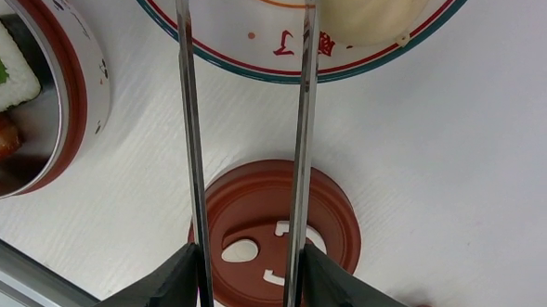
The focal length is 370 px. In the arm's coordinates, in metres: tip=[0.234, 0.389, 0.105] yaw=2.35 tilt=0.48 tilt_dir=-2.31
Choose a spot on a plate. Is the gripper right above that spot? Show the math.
Plate: at (246, 18)
Spot straight below the gripper: (254, 186)
Error right in the image ~ -0.003 m
Error up in the image ~ 0.092 m
Image right, in the arm's axes = (cos(yaw), sin(yaw)) = (cos(2.35), sin(2.35)) = (-0.703, 0.711)
Image up, in the arm's axes = (-sin(yaw), cos(yaw)) = (-0.711, -0.703)
Move = error right * image right + error up * image up = -0.003 * (-0.703, 0.711) + 0.092 * (-0.711, -0.703) = (-0.063, -0.067) m
Target = tip + move = (0.234, 0.389) + (-0.063, -0.067) = (0.171, 0.322) m
Distance to move = sqrt((-0.063)**2 + (-0.067)**2) = 0.092 m
Lined up (within 0.02 m)? 0.092 >= 0.02, so no
